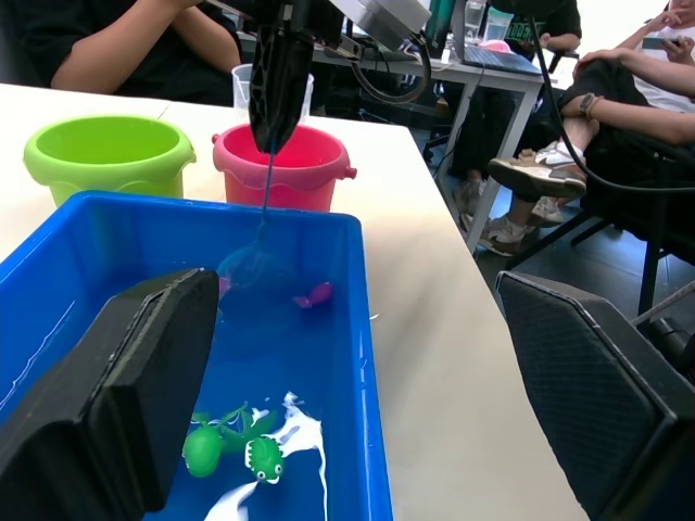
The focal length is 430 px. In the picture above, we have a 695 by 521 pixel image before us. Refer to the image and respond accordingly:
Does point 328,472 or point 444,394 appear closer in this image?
point 328,472

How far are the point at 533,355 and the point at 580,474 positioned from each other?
0.87 inches

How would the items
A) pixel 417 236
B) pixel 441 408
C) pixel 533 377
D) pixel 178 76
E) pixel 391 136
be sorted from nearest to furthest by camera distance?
pixel 533 377, pixel 441 408, pixel 417 236, pixel 391 136, pixel 178 76

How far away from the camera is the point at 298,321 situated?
1.006ft

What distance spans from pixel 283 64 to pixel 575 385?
222 mm

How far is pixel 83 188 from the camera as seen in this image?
11.49 inches

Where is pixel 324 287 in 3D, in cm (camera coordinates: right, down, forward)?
(-1.4, 1.9, 31.2)

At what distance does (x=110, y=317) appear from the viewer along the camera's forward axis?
67 millimetres

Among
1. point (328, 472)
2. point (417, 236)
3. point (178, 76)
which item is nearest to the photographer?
point (328, 472)

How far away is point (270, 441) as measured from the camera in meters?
0.210

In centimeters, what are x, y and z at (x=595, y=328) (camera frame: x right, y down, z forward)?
(4.1, 1.1, 6.8)

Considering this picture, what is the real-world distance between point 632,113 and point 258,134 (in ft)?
3.741

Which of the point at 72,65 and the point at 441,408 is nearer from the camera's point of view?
the point at 441,408

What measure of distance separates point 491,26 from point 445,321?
135.1cm

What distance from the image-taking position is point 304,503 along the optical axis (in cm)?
19.8

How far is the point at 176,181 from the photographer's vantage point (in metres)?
0.329

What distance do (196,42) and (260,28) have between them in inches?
32.85

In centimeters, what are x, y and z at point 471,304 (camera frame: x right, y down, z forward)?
(11.1, 3.8, 36.6)

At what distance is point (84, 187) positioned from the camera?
292 millimetres

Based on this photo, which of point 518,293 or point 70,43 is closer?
point 518,293

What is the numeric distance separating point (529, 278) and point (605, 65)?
1413mm

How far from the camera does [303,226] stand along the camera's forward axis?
0.931ft

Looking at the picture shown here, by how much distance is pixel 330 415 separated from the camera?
23.0 centimetres
